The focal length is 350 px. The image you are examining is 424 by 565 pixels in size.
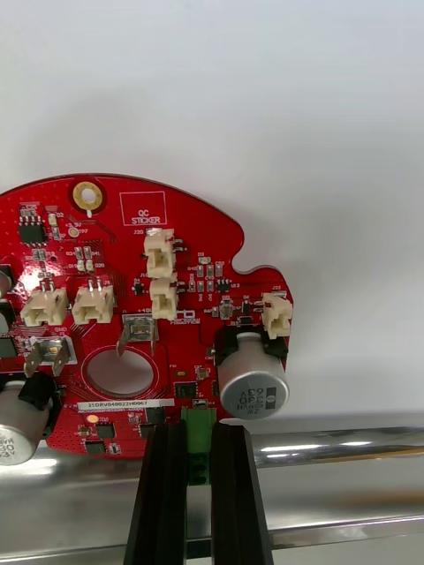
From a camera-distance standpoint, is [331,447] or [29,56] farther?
[331,447]

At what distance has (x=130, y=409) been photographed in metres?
0.119

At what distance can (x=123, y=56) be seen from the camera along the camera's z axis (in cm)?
8.6

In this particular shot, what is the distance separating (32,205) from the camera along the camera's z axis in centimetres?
9.0

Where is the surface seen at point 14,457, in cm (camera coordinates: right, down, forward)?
(-5.5, 5.3, 10.0)

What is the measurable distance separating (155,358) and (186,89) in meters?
0.079

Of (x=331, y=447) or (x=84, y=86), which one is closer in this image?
(x=84, y=86)

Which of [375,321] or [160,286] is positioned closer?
[160,286]

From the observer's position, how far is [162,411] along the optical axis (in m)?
0.120

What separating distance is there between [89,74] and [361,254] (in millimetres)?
97

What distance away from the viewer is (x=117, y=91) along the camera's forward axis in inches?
3.47

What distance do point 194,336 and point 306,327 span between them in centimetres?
4.3

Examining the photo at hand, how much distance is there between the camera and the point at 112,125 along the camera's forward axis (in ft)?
0.299

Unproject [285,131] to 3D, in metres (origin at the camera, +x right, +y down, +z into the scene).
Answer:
(0.023, -0.040, 0.098)

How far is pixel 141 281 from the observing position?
0.326 ft

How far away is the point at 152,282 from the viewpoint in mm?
95

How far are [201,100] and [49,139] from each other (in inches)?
1.62

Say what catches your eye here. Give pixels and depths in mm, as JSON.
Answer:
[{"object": "round red circuit board", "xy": [132, 291], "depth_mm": 100}]
